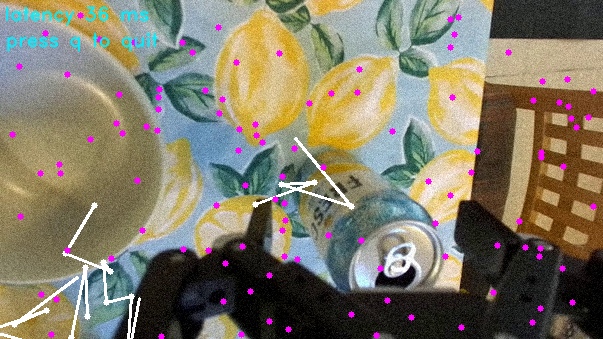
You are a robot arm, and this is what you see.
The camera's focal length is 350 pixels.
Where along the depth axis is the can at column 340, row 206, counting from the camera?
19.5 centimeters

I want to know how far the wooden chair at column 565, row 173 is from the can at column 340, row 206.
64.7 centimeters

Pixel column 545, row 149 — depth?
67.1 centimeters

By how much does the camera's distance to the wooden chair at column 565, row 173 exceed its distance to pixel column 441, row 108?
35.0 centimeters

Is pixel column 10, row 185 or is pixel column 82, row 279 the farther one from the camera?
pixel column 82, row 279

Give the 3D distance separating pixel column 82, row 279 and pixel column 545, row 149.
76.7 centimeters

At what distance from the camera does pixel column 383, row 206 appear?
18.0 centimeters

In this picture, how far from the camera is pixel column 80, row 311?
27.4 centimeters

